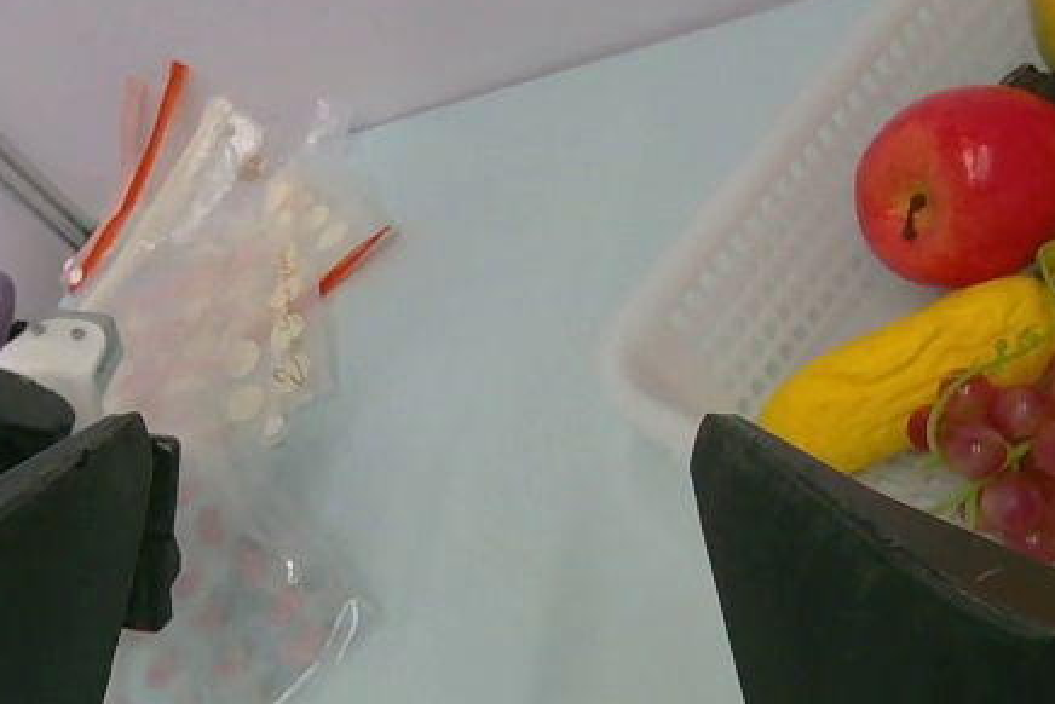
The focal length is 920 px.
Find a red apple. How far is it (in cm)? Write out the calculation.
Position in the image: (969, 182)
Edge pixels: (946, 90), (993, 278)
Apparent size = sqrt((993 - 946)**2 + (278 - 90)**2) = 194 px
True size ~ 7.2 cm
Depth = focal length * true size / apparent size = 920 * 7.2 / 194 = 34.1 cm
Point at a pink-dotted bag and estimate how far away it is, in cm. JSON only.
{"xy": [202, 661], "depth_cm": 53.0}
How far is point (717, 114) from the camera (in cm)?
60.4
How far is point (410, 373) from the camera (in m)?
0.607
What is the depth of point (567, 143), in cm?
66.6
